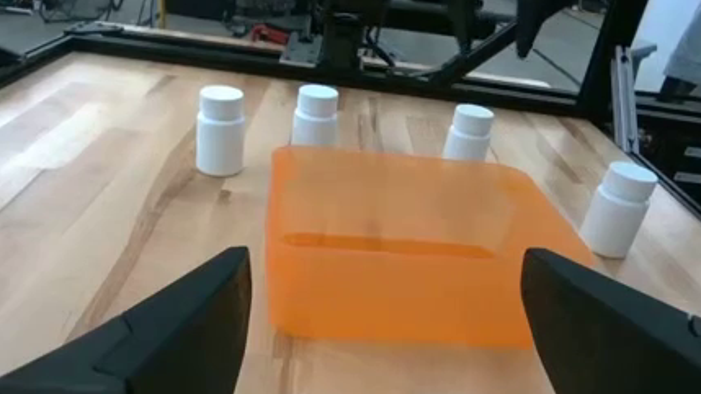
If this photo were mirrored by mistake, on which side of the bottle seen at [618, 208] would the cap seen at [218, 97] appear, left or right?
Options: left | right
right
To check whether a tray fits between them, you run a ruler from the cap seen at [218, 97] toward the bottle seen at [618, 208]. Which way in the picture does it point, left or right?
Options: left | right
right
